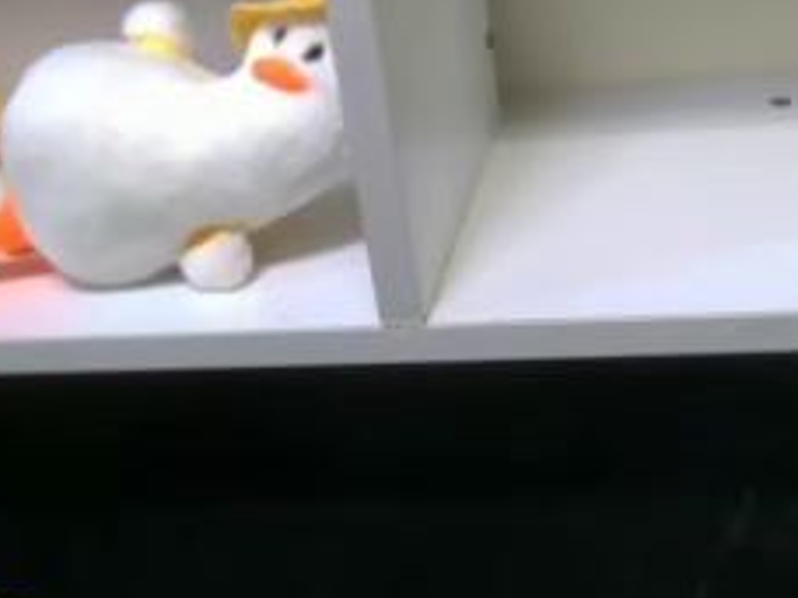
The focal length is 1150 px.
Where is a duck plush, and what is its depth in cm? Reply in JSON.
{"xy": [169, 152], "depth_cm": 34.8}
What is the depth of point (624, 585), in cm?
34.7
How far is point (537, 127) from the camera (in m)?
0.459
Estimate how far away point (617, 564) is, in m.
0.355
